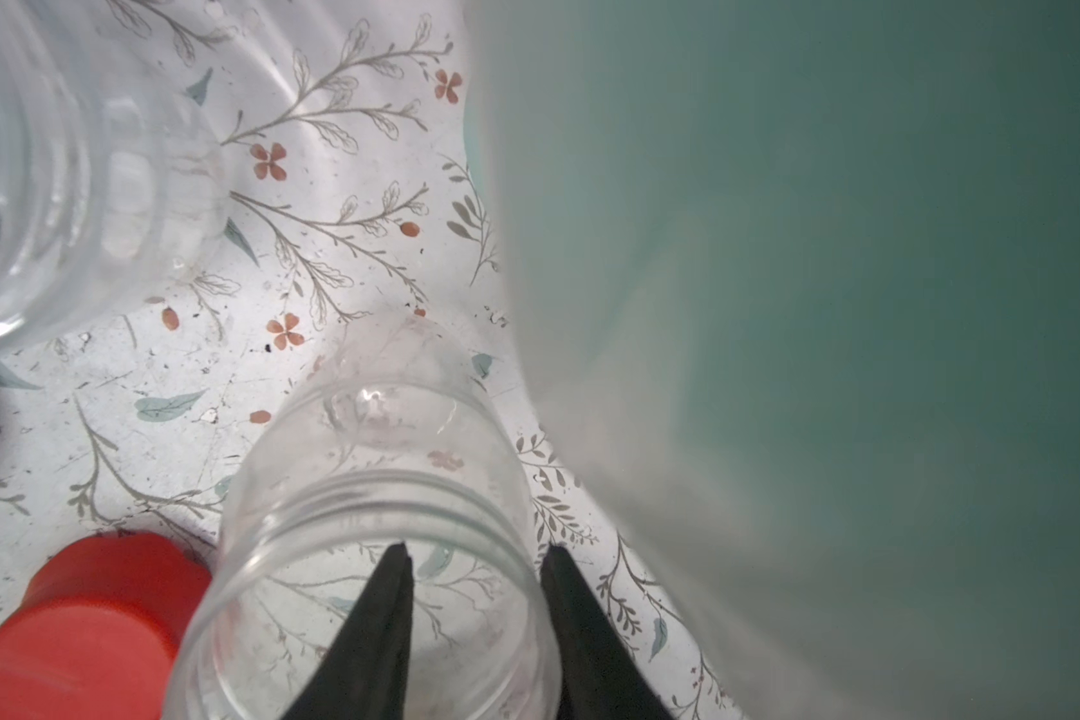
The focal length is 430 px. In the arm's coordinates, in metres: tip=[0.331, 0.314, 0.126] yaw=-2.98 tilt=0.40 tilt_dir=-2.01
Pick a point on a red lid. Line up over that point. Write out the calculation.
Red lid: at (76, 658)
Going straight down, the gripper lands at: (425, 411)
Gap right in the image ≈ -0.129 m
Gap up in the image ≈ -0.069 m
Image right, in the arm's axes = (cos(yaw), sin(yaw)) = (cos(-2.98), sin(-2.98)) = (-0.987, -0.161)
Image up, in the arm's axes = (-sin(yaw), cos(yaw)) = (0.161, -0.987)
Move = gap right * image right + gap up * image up = -0.129 * (-0.987, -0.161) + (-0.069) * (0.161, -0.987) = (0.116, 0.089) m
New position = tip + move = (0.331, 0.314) + (0.116, 0.089) = (0.447, 0.403) m
Length of the move = sqrt(0.116^2 + 0.089^2) = 0.146 m
Already lined up (within 0.02 m)? 0.146 >= 0.02, so no
